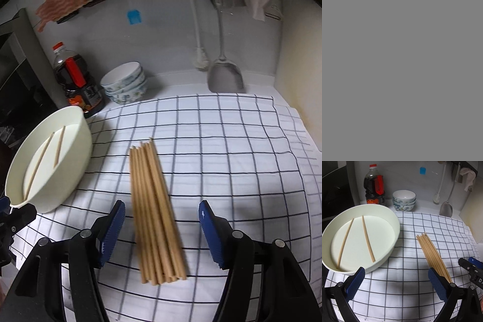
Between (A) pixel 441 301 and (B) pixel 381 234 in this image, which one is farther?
(B) pixel 381 234

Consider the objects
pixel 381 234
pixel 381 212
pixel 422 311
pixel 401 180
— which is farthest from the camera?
pixel 401 180

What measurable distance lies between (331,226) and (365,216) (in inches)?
6.42

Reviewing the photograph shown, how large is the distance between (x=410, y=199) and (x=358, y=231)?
0.842 ft

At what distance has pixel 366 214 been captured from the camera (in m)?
0.33

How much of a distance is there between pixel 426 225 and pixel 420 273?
227mm

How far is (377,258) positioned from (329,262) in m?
0.17

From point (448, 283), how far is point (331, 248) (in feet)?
1.16

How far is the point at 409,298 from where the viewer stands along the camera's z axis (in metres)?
0.18

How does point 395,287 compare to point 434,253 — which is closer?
point 395,287

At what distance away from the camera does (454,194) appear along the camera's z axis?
0.38 metres

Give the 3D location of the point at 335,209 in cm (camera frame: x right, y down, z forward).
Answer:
(-39.5, -20.5, 32.6)

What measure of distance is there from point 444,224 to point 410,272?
30.7 centimetres

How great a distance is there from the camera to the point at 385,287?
0.628ft

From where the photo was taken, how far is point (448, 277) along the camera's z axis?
0.22m

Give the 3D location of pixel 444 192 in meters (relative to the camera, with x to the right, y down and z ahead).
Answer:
(0.264, -0.306, 0.378)

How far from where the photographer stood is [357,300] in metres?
0.15

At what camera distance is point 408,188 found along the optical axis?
1.256ft

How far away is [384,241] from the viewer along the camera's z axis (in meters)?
0.26

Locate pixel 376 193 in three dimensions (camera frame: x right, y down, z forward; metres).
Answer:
(-0.114, -0.220, 0.305)

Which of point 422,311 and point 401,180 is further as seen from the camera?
point 401,180

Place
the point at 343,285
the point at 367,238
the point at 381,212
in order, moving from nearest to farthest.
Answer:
1. the point at 343,285
2. the point at 367,238
3. the point at 381,212

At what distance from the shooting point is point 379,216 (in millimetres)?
324
